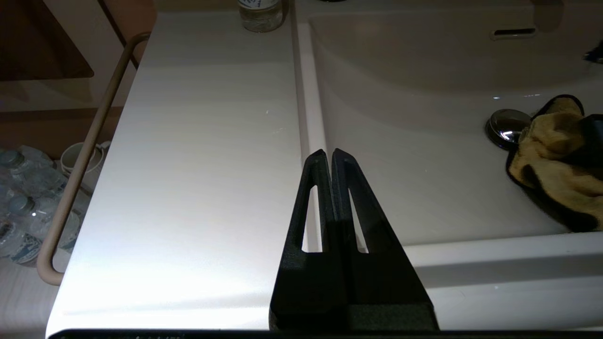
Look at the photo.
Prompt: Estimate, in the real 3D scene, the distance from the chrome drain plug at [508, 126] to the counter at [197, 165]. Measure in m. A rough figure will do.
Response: around 0.42 m

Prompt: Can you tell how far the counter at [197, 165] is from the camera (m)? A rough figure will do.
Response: around 0.33 m

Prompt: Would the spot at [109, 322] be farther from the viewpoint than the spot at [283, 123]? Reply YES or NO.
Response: NO

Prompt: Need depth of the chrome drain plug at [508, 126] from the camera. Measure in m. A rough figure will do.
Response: around 0.42 m

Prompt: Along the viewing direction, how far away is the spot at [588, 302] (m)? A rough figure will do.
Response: around 0.25 m

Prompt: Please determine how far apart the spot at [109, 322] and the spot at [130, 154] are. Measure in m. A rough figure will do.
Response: around 0.17 m

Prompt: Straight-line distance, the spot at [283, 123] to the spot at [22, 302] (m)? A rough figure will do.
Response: around 0.71 m

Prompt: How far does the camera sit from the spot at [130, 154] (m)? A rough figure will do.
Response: around 0.34 m

